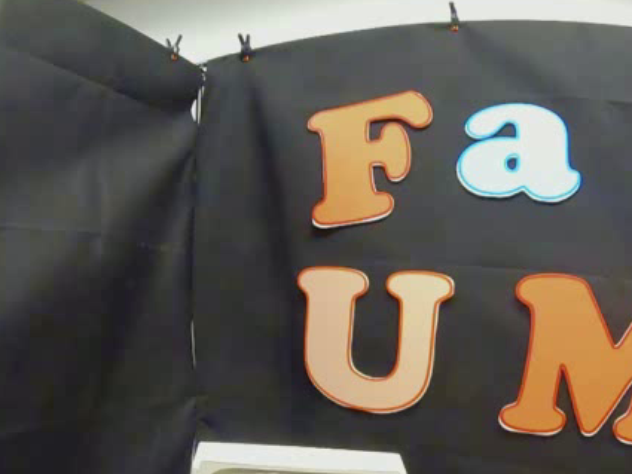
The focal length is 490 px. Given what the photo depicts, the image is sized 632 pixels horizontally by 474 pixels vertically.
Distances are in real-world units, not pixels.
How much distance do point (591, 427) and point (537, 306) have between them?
25.7cm

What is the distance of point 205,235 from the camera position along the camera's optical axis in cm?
111.9

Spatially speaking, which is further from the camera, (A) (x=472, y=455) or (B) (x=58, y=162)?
(B) (x=58, y=162)

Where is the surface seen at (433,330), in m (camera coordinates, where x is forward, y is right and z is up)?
(0.827, 0.215, -0.187)

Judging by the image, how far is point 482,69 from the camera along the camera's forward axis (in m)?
0.94

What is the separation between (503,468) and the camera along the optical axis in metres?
0.69

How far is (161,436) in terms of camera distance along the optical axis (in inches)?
36.19

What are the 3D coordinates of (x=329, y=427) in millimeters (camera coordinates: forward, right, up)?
(873, 30, -426)

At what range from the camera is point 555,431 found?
2.218 ft

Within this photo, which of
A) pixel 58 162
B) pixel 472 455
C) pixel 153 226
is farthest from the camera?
pixel 153 226

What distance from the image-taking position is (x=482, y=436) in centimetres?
73.2

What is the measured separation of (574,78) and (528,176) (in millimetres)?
292

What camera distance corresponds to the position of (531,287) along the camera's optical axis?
768 mm

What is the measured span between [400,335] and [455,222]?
0.26m

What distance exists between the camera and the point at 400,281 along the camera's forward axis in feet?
2.88

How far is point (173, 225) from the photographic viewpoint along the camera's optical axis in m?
1.07

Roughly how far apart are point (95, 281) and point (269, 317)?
0.38 m

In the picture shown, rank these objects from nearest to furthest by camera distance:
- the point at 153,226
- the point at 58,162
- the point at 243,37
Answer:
1. the point at 58,162
2. the point at 153,226
3. the point at 243,37

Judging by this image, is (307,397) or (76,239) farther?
(307,397)

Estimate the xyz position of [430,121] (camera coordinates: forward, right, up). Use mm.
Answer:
(949, 235, 281)

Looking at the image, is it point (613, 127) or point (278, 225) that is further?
point (278, 225)

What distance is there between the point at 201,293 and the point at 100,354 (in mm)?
317

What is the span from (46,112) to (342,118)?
616 millimetres
